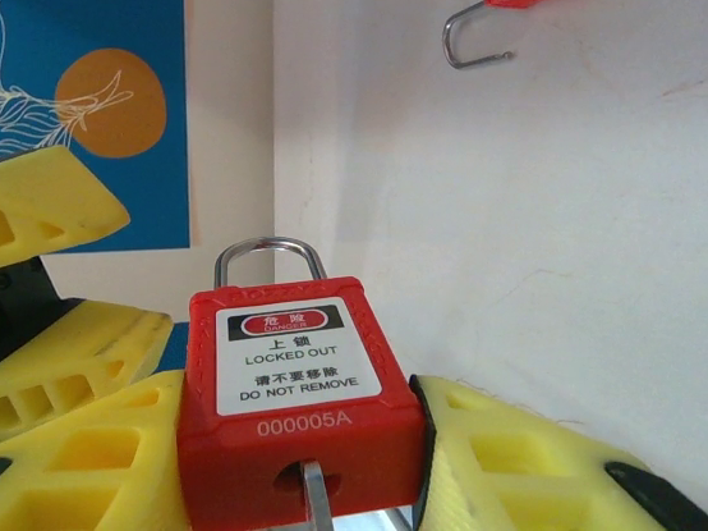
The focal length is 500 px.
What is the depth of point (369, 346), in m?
0.091
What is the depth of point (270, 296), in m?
0.106
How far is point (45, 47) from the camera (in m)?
0.718
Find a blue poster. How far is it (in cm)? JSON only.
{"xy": [17, 60], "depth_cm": 71.2}
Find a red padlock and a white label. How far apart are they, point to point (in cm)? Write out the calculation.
Red padlock: pixel (295, 380), depth ≈ 8.3 cm
White label: pixel (286, 355), depth ≈ 8.9 cm
Offset in the image plane ≈ 0.3 cm
Depth offset = 8.9 − 8.3 = 0.6 cm
Distance = √(offset in the image plane² + depth offset²) = √(0.3² + 0.6²) = 0.7 cm
